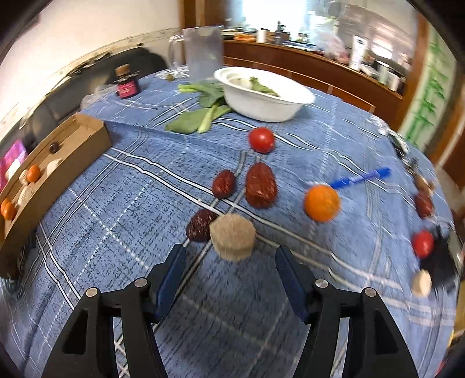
Pick the nearer of the dark jar at <128, 87> and the red tomato at <260, 138>. Answer: red tomato
Not the pixel distance, the real one: how far is the orange fruit at <322, 202> from the red tomato at <260, 138> in cm? Just the number. Answer: 9.7
I need the width of the red tomato at <260, 138>. (in cm) Just the number. Answer: 2.8
